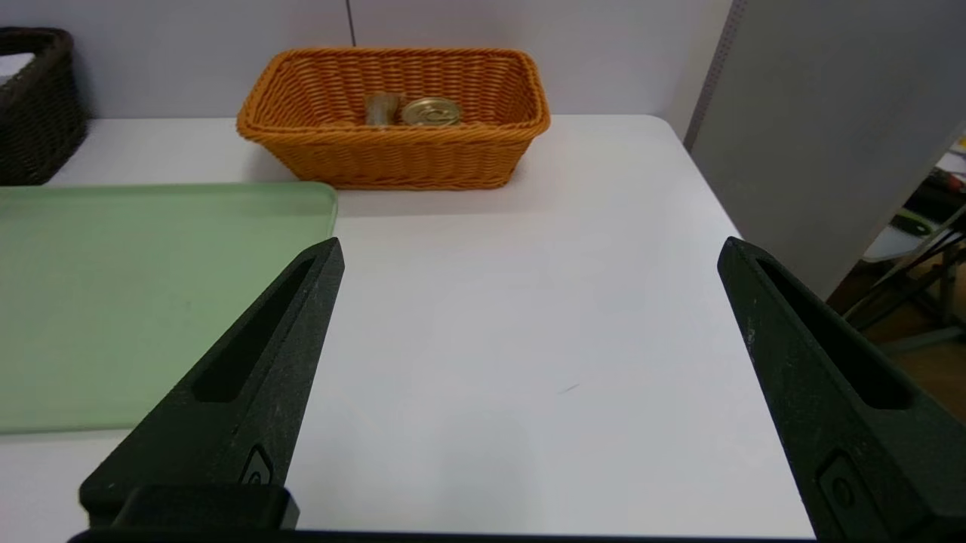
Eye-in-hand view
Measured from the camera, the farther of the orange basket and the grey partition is the grey partition.
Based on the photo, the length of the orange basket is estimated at 0.290 m.
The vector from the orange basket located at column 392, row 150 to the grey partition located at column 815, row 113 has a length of 0.693 m.
